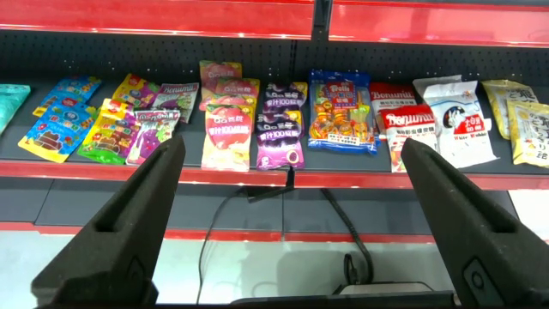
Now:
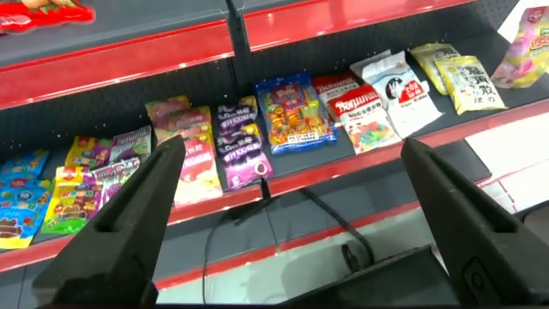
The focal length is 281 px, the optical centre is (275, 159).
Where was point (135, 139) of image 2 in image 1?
[181, 92]
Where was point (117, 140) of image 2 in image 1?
[165, 88]
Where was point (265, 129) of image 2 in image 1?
[308, 119]
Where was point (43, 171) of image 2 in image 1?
[92, 97]
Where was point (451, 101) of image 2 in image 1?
[511, 148]
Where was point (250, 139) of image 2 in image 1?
[290, 125]
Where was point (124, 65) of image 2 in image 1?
[200, 20]
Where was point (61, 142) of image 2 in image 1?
[114, 75]
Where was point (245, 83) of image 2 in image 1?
[302, 68]
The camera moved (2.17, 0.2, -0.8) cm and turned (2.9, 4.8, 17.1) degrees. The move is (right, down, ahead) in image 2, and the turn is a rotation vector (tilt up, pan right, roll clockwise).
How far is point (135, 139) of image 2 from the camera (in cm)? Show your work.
Same point in image 1: (181, 92)
Lens distortion: small
Without the rotation = (181, 92) rotated by (-2.9, -4.8, -17.1) degrees = (141, 139)
Parallax in x = 141 - 135 = 6 px, too small to triangulate
Estimated depth ≈ 72.6 cm
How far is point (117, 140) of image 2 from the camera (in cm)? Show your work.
Same point in image 1: (165, 88)
Lens distortion: small
Without the rotation = (165, 88) rotated by (-2.9, -4.8, -17.1) degrees = (124, 140)
Parallax in x = 124 - 117 = 7 px, too small to triangulate
Estimated depth ≈ 73.3 cm
